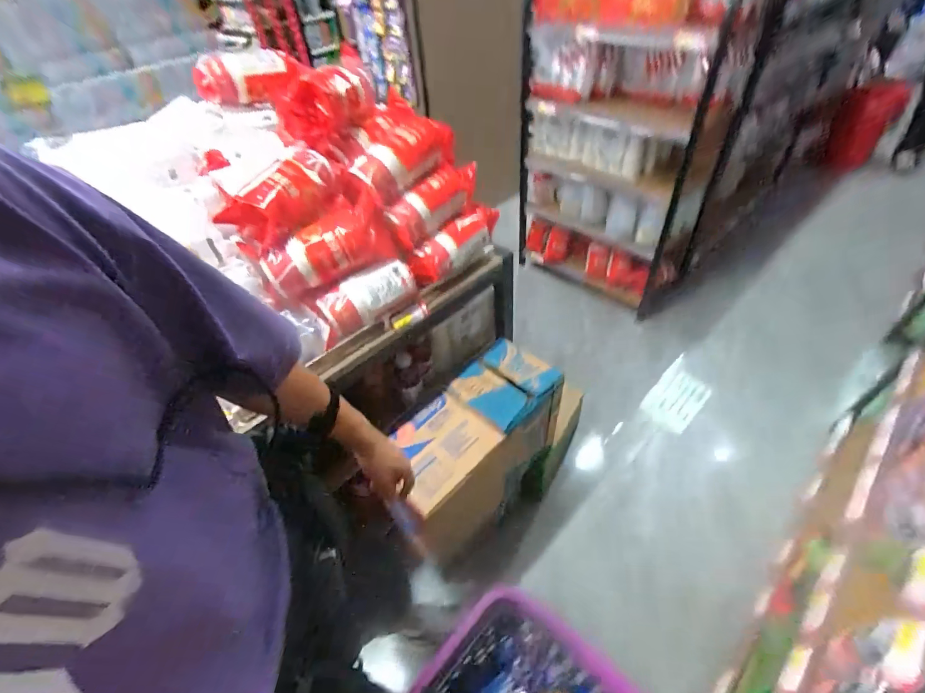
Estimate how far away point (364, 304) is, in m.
0.845
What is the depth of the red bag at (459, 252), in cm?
99.8
